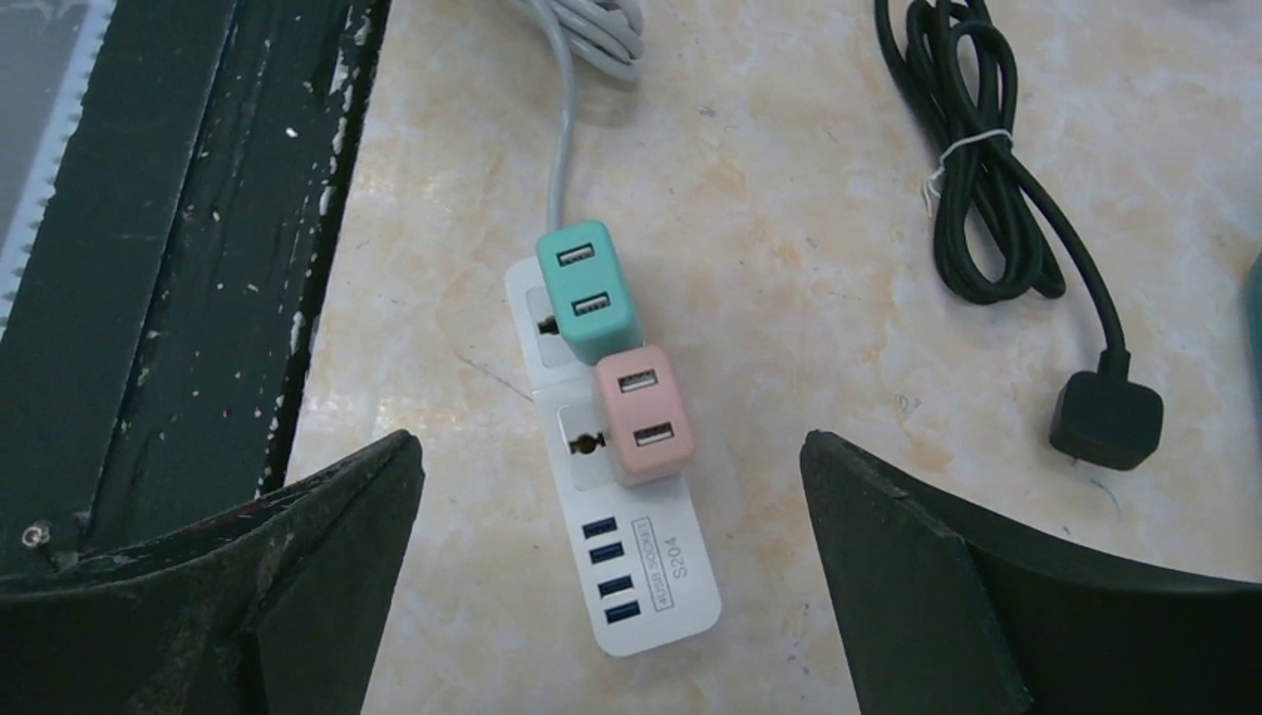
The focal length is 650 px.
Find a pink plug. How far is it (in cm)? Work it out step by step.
Location: (637, 388)
Edges: (627, 352), (661, 477)
Apparent size = √((661 − 627)² + (477 − 352)²) = 130 px
Real size ≈ 4.2 cm
Distance from the camera = focal length × real size ÷ apparent size = 650 × 4.2 ÷ 130 = 21.0 cm
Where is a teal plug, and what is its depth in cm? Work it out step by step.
Location: (593, 309)
Edges: (553, 305), (624, 280)
Apparent size = √((624 − 553)² + (305 − 280)²) = 75 px
Real size ≈ 2.5 cm
Distance from the camera = focal length × real size ÷ apparent size = 650 × 2.5 ÷ 75 = 21.7 cm
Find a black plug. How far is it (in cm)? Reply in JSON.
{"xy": [1110, 410], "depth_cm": 26.3}
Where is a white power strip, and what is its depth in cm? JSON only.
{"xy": [633, 528], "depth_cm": 24.0}
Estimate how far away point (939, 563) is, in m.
0.086
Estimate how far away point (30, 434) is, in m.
0.254
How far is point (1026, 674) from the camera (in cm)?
6.8
